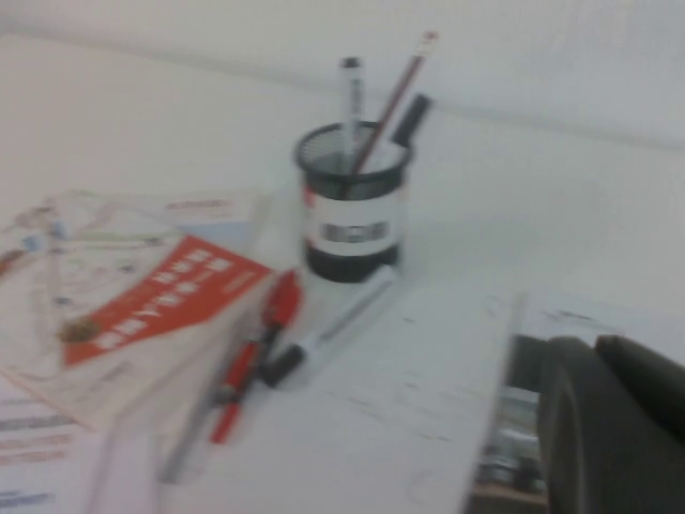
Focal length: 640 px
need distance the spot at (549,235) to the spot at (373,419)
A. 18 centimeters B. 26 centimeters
B
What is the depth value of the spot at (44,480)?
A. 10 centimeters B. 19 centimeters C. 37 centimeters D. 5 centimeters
C
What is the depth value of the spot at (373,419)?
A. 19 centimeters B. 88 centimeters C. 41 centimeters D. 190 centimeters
C
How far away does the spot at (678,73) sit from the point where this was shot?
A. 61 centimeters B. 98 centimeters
A
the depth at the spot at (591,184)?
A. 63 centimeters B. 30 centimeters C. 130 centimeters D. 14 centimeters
A
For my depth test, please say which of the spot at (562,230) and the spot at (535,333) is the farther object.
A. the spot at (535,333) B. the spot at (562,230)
B
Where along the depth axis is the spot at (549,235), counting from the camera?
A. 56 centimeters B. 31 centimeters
A
